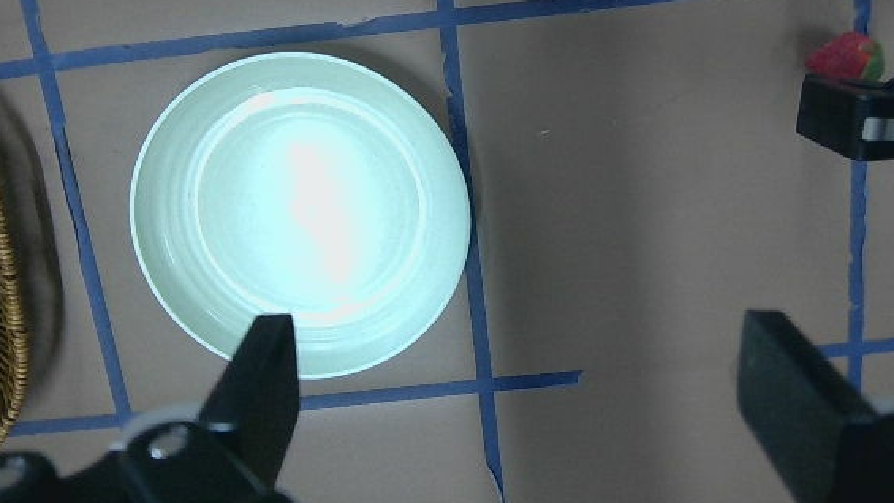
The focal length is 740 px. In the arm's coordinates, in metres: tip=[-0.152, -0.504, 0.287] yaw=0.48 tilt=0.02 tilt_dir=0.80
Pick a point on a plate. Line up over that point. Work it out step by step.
Plate: pixel (298, 187)
Spot straight below the gripper: (486, 121)
Gap right in the image ≈ -0.113 m
Gap up in the image ≈ -0.037 m
Image right, in the arm's axes = (cos(yaw), sin(yaw)) = (cos(0.48), sin(0.48)) = (0.887, 0.462)
Image up, in the arm's axes = (-sin(yaw), cos(yaw)) = (-0.462, 0.887)
Move = gap right · image right + gap up · image up = -0.113 · (0.887, 0.462) + (-0.037) · (-0.462, 0.887) = (-0.083, -0.085) m
New position = tip + move = (-0.152, -0.504) + (-0.083, -0.085) = (-0.235, -0.589) m
Distance to move = √((-0.083)² + (-0.085)²) = 0.119 m
Lined up to begin with (within 0.02 m)? 0.119 ≥ 0.02, so no
